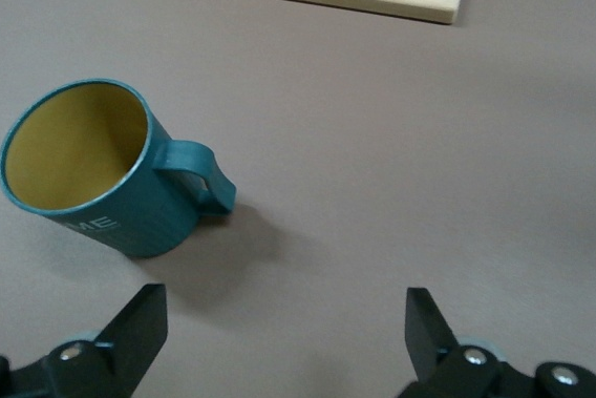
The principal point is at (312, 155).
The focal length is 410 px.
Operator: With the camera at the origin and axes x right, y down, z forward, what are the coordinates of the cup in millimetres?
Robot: (-149, 4, 270)
